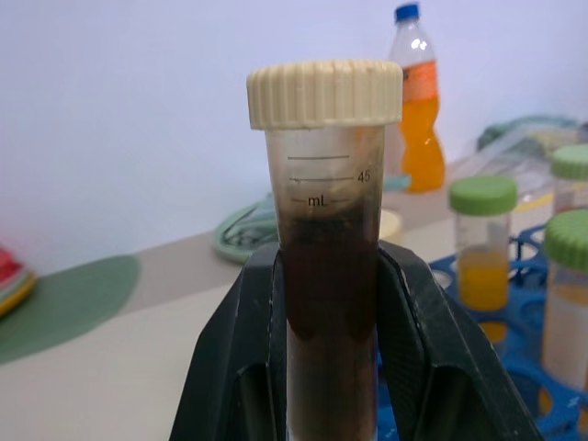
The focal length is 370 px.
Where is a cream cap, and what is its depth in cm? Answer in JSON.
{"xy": [345, 92], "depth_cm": 6.7}
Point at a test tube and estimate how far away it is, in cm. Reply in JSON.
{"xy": [482, 201], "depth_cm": 18.9}
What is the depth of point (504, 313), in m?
0.21
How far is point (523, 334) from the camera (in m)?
0.19
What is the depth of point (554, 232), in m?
0.14
